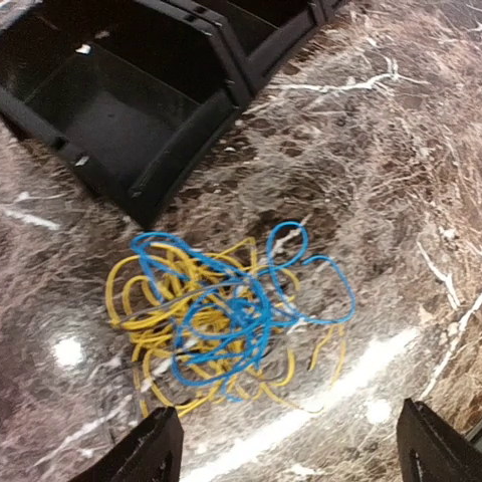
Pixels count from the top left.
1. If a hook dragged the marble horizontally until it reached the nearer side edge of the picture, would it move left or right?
right
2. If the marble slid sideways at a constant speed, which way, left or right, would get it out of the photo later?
left
